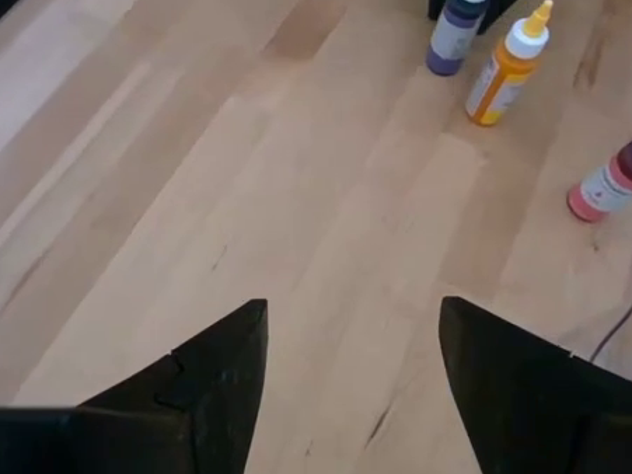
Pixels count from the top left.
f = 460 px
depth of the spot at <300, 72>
about 43.0 centimetres
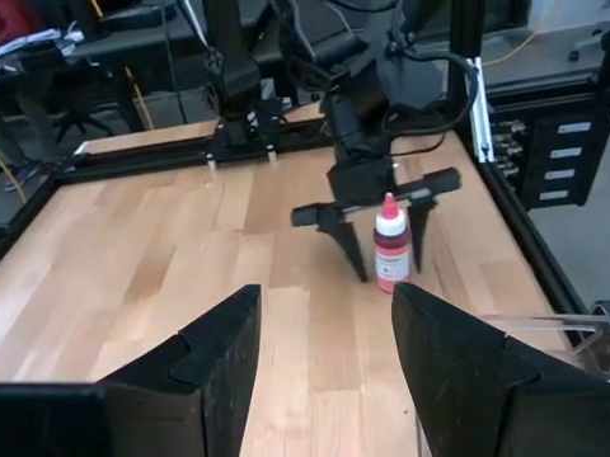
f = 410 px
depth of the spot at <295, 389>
about 37.6 centimetres
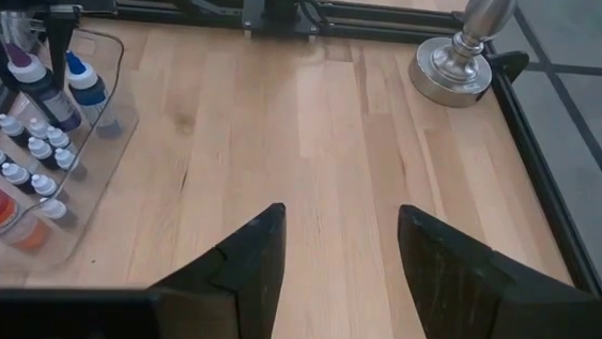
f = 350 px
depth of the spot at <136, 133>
about 45.8 centimetres
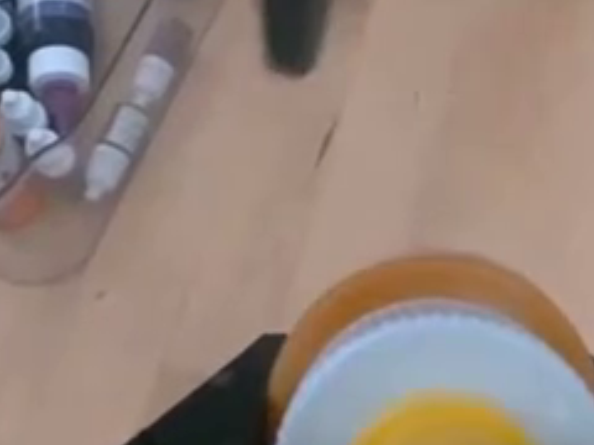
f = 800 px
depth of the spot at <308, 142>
about 39.6 centimetres
